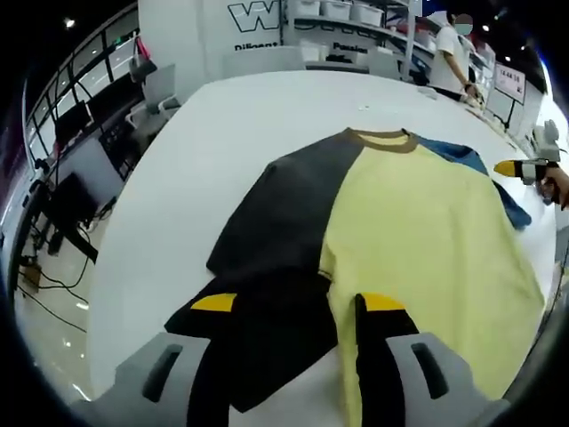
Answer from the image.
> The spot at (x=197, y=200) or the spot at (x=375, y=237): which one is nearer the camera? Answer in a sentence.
The spot at (x=375, y=237) is in front.
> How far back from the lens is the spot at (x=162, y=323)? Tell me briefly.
10.7 cm or so.
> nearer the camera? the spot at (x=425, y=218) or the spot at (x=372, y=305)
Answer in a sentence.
The closer one is the spot at (x=372, y=305).
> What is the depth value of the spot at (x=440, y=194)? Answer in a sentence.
The depth is 17.5 cm.
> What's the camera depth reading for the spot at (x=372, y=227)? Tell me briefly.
Around 15.1 cm.
